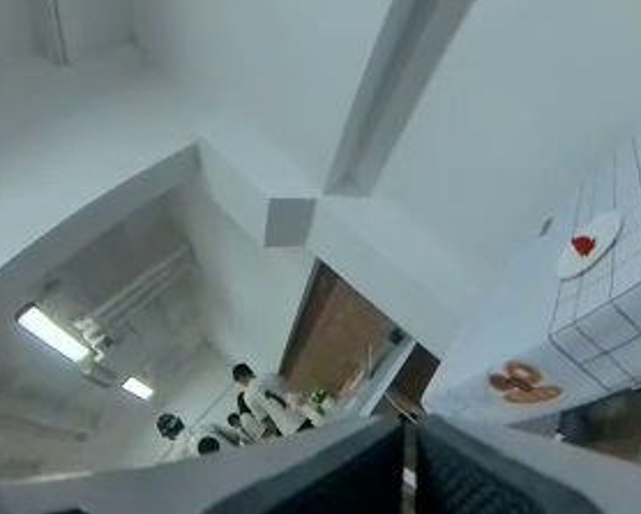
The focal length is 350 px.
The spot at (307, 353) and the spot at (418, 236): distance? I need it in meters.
1.867 m.
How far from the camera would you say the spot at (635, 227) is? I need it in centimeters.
33.7 cm.
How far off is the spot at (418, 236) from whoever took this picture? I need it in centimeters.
130.6 cm.
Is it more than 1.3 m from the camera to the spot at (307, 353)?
Yes.
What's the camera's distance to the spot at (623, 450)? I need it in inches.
28.3 in.
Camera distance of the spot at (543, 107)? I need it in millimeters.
725 mm.
